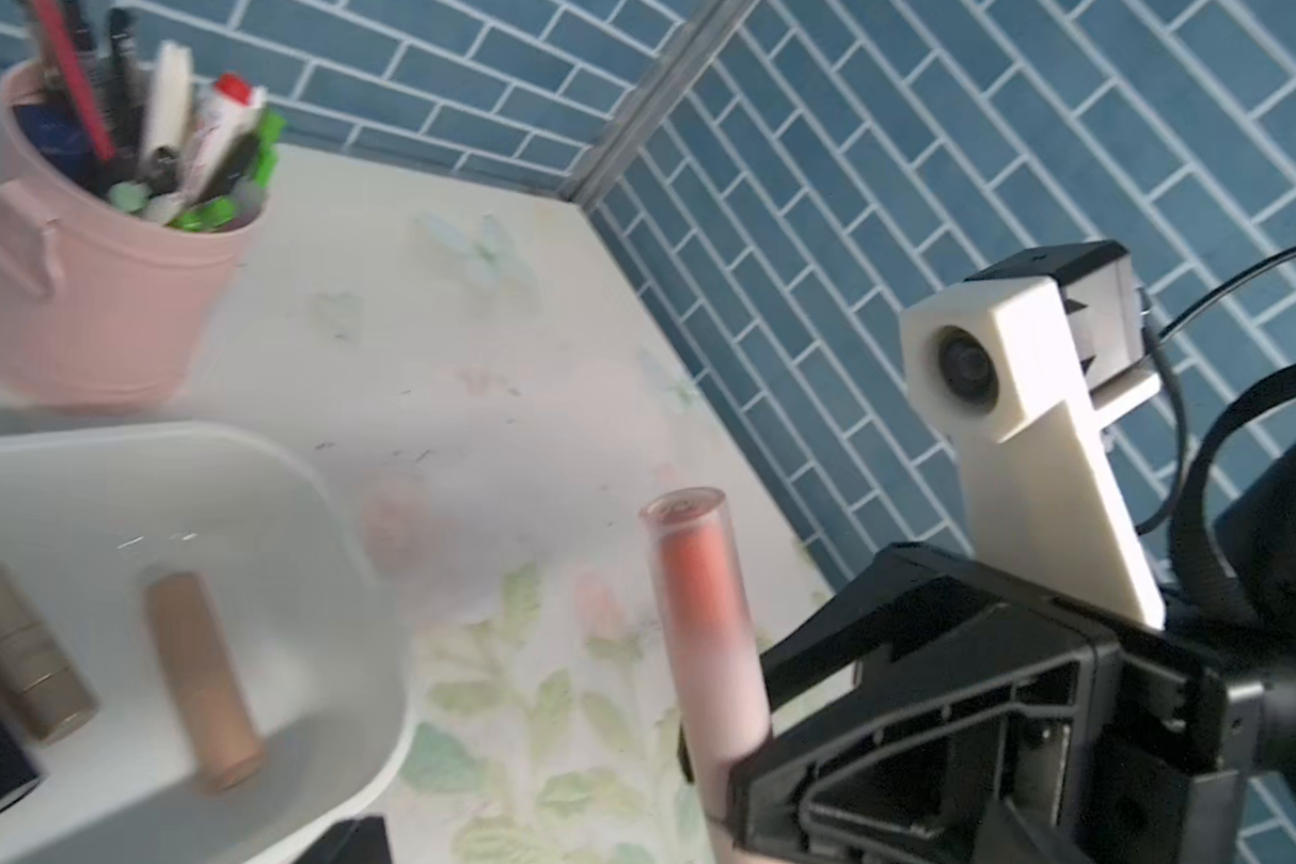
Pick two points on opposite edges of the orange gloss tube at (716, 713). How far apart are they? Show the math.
Actual span: about 1.8 cm
Edge pixels: (682, 720), (768, 703)
Span in the image = sqrt((768 - 682)^2 + (720 - 703)^2) = 88 px
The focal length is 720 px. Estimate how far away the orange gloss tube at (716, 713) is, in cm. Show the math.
Depth = focal length * actual span / span in the image = 720 * 1.8 / 88 = 14.7 cm
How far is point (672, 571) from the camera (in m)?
0.139
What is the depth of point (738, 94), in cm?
75.8
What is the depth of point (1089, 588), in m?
0.170
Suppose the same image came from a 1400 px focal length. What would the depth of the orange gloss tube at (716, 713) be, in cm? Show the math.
Depth = focal length * actual span / span in the image = 1400 * 1.8 / 88 = 28.6 cm
